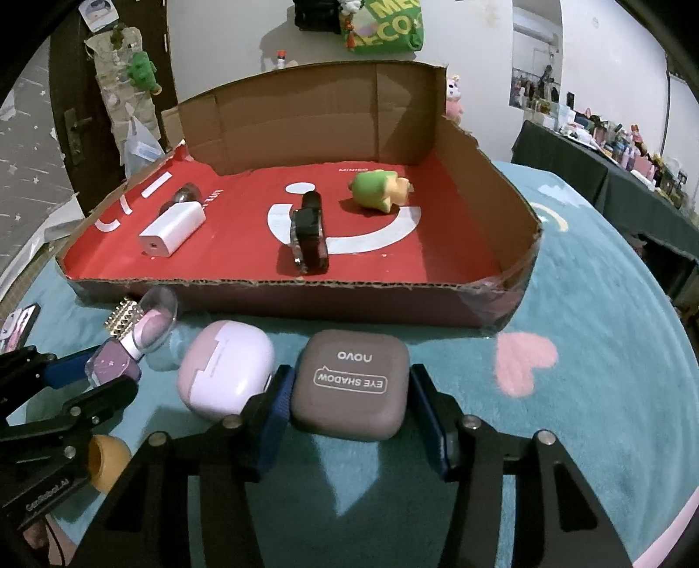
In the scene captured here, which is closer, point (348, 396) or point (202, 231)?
point (348, 396)

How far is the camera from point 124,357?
118 millimetres

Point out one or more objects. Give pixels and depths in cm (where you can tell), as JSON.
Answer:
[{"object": "white wall", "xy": [227, 47]}, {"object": "dark side table", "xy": [612, 184]}, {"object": "brown eye shadow case", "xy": [350, 385], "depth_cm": 10.5}, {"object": "dark door", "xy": [70, 109]}, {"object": "green bag", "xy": [387, 26]}]

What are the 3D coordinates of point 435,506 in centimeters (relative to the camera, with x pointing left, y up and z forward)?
(-3.4, -8.2, 8.2)

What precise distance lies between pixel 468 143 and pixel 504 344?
0.140 metres

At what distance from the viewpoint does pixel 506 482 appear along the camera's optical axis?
0.083 meters

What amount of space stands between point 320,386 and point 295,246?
0.092 m

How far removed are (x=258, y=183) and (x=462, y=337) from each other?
0.284 m

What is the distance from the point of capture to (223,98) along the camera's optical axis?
24.6cm

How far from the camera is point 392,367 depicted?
0.356ft

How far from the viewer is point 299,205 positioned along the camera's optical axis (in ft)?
0.785

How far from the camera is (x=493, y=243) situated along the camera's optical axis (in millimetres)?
133

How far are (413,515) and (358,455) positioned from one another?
3.6cm

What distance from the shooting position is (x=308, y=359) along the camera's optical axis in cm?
11.5

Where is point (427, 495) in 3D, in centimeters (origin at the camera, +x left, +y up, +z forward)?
(-3.2, -7.8, 8.5)

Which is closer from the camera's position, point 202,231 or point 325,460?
point 325,460

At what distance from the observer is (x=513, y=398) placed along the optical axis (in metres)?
0.110

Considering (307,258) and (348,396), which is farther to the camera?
(307,258)
